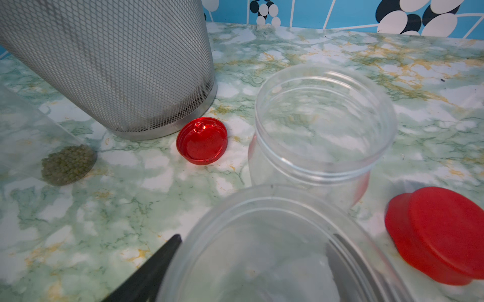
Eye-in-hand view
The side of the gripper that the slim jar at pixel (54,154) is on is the left.
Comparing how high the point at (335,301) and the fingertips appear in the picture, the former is lower.
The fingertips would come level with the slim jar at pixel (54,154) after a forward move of 0.097 meters.
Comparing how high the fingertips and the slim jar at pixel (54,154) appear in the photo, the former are lower.
